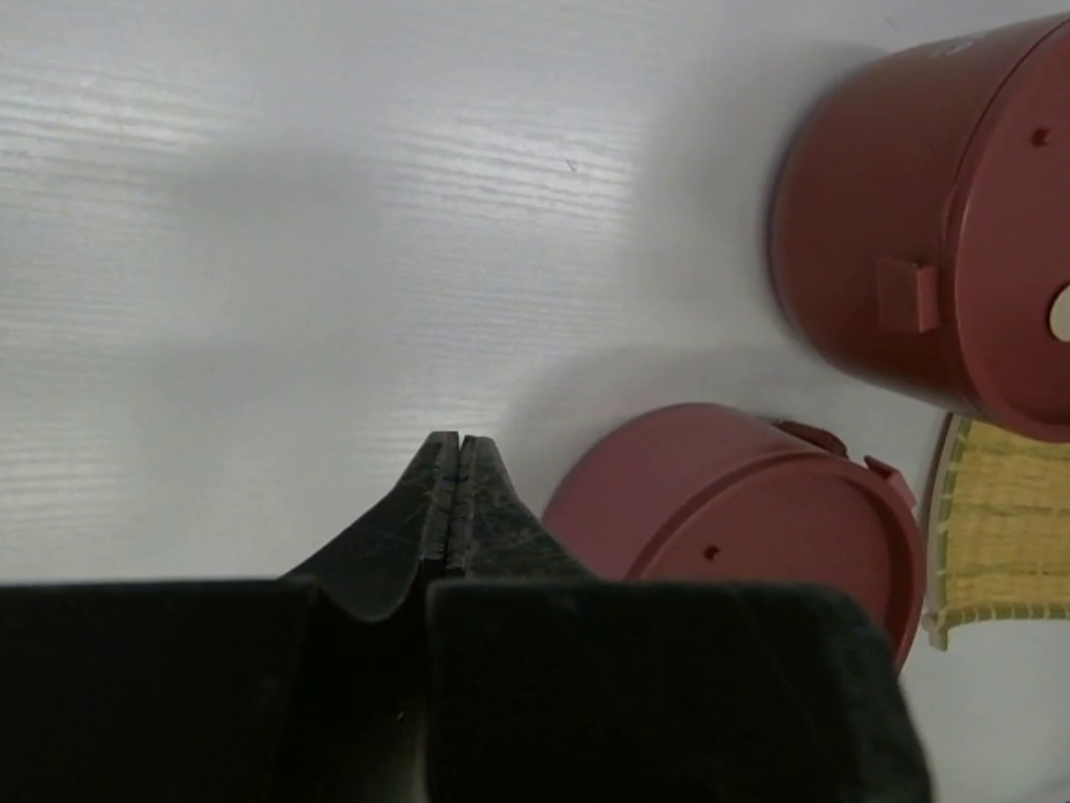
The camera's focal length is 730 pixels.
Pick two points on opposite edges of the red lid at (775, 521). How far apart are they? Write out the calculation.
Real span ≈ 14.3 cm
Edge pixels: (579, 462), (921, 565)
Span in pixels = sqrt((921 - 579)^2 + (565 - 462)^2) = 357 px
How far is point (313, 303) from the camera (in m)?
0.25
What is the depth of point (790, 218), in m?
0.28
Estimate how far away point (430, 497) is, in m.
0.11
